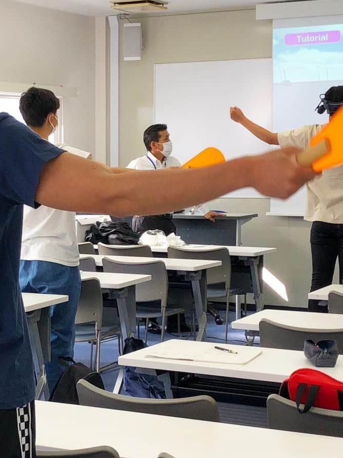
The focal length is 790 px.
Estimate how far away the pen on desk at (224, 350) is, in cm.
295.3
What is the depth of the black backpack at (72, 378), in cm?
276.4
